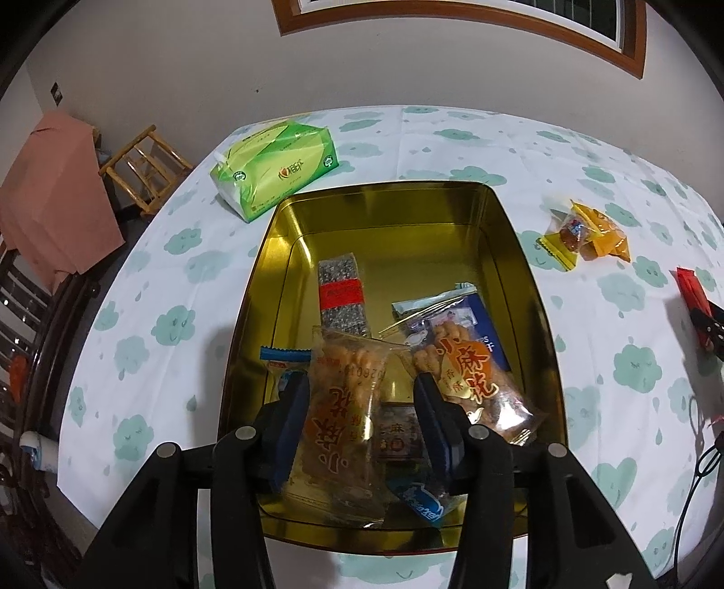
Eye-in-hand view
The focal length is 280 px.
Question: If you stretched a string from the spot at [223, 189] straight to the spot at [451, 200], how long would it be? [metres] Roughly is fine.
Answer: 0.24

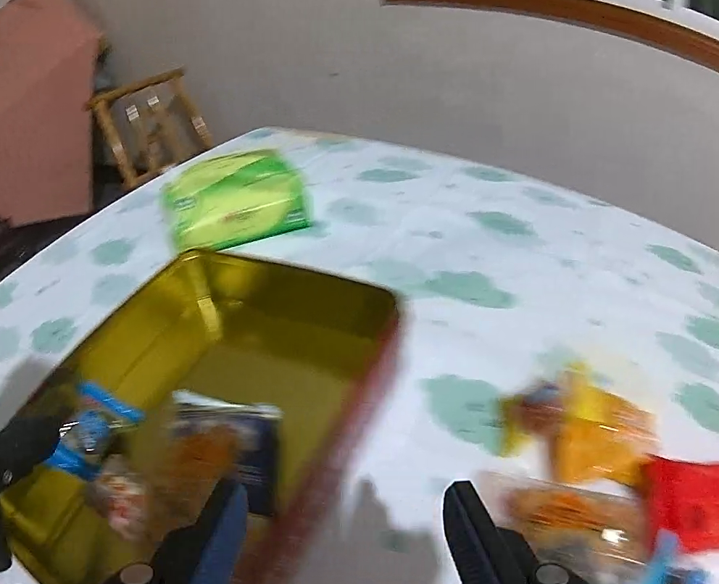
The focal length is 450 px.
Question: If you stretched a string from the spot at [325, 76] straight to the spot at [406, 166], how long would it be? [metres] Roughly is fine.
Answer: 0.95

